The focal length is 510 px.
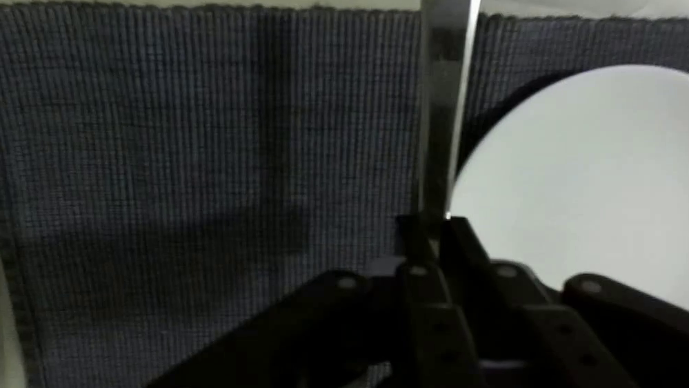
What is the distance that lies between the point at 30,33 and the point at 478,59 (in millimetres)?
171

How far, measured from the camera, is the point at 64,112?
0.665 feet

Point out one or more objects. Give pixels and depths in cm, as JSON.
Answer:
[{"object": "plate", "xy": [622, 186], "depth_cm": 21.4}, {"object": "fork", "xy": [447, 74], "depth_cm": 13.4}]

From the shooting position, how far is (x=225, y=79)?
20.0cm

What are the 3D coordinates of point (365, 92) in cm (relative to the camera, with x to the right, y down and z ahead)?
(0.8, -4.0, 20.2)

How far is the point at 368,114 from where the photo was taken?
20.4 cm

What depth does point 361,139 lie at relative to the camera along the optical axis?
0.21 meters

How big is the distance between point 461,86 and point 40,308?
0.21m

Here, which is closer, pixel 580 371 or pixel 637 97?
pixel 580 371

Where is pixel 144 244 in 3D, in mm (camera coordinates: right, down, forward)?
(-87, 22, 220)

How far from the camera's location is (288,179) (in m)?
0.21

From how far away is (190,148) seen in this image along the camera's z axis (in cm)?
20.7

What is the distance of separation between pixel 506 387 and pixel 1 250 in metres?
0.22

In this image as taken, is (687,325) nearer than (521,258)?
Yes

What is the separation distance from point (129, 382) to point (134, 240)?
0.244ft

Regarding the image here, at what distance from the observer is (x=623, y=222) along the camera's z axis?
0.22 meters

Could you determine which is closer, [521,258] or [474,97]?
[474,97]

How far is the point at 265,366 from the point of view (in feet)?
0.30
